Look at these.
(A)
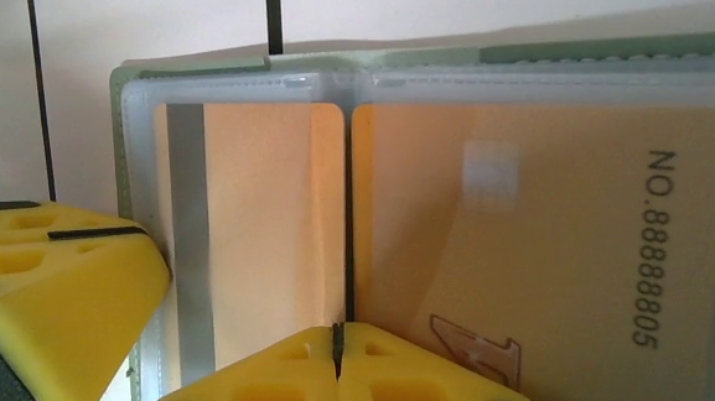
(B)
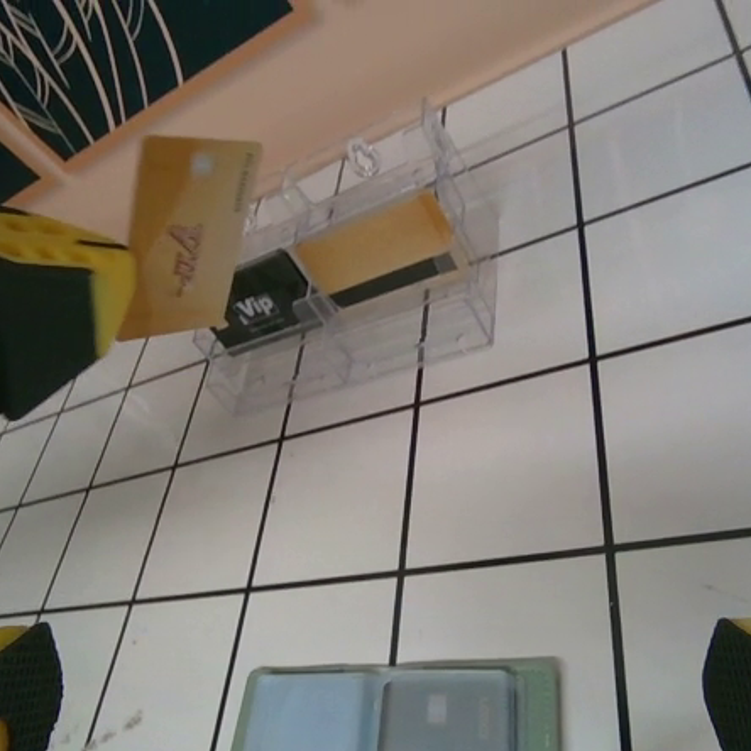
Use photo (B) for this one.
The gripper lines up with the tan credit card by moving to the left.
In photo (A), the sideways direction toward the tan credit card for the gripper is right.
